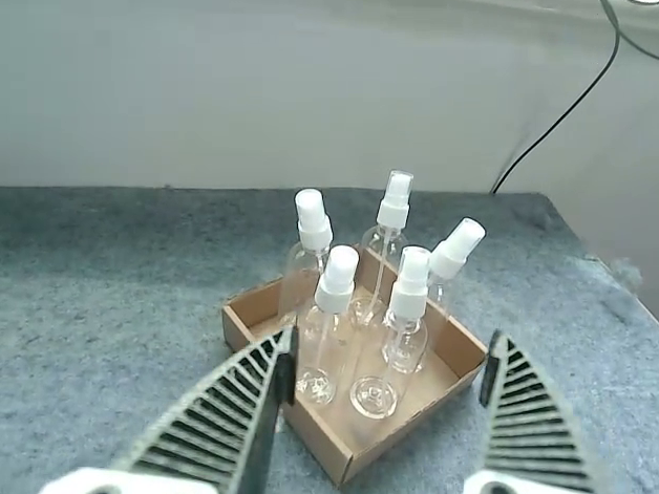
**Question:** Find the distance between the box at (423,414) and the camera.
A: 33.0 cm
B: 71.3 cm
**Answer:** A

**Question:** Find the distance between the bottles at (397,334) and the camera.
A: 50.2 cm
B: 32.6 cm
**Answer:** B

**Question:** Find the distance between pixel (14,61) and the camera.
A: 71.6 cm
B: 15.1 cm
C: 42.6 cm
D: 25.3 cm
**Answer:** C

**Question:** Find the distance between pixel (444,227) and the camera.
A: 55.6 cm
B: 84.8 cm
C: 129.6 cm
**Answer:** A

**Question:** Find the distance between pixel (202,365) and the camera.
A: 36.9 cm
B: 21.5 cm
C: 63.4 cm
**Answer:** A

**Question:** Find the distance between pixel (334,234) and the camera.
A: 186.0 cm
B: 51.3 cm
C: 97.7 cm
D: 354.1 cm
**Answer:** B

